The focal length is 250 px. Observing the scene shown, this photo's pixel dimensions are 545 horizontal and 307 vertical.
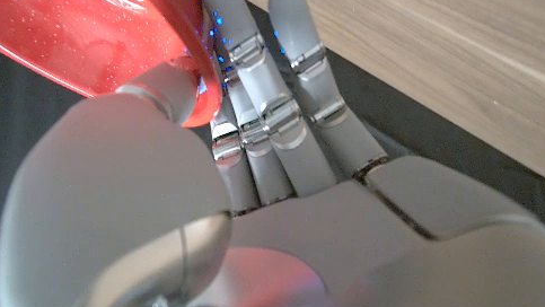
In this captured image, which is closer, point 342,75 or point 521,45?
point 521,45

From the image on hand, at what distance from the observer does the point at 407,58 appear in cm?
33.7

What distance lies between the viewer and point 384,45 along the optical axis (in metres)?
0.343

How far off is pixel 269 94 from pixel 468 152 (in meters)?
0.427

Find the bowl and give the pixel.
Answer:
(60, 0)

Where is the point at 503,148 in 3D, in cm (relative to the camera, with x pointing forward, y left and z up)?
(39.3, -32.4, 0.8)

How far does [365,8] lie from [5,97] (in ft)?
2.662

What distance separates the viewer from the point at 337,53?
433 millimetres

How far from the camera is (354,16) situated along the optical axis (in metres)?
0.324

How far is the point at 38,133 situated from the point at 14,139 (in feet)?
0.258

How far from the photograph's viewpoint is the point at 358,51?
1.282 ft

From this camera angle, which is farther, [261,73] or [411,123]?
[411,123]

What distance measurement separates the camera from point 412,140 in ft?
1.358

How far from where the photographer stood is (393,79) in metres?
0.405

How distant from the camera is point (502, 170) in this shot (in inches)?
15.90

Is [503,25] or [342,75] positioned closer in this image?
[503,25]

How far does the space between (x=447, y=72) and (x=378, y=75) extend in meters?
0.110

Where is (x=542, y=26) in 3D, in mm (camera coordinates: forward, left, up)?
(212, -204, 90)
